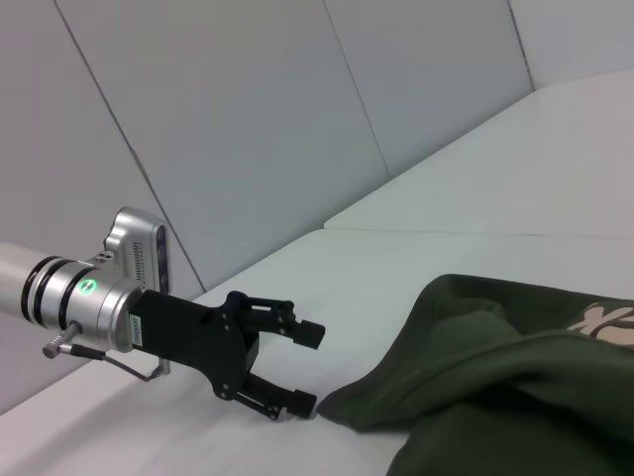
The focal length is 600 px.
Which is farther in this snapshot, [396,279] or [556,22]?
[556,22]

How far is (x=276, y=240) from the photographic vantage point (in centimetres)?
94.0

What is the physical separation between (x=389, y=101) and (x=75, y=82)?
0.512 m

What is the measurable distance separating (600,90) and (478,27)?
259mm

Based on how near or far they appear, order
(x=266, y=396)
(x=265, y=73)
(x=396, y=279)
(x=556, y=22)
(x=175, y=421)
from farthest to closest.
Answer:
1. (x=556, y=22)
2. (x=265, y=73)
3. (x=396, y=279)
4. (x=175, y=421)
5. (x=266, y=396)

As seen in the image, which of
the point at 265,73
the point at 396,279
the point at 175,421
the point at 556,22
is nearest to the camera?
the point at 175,421

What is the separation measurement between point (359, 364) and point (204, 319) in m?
0.135

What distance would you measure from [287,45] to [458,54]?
1.167ft

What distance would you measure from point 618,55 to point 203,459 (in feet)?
3.152

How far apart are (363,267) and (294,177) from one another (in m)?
0.288

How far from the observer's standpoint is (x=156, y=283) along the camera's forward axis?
574mm

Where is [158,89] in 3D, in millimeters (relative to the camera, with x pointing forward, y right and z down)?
(830, -226, -206)

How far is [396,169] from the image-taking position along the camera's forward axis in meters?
1.067

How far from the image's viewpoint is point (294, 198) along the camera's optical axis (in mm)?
955

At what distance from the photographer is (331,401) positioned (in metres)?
0.462

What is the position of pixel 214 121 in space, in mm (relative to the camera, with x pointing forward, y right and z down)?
(875, -158, -172)

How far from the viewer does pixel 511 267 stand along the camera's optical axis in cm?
55.3

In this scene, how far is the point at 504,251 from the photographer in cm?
59.0

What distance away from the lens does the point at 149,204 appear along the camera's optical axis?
83.0cm

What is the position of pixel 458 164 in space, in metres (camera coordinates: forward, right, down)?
(0.970, 0.218, -0.122)

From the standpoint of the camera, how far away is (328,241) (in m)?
0.868

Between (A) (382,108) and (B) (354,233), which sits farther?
(A) (382,108)
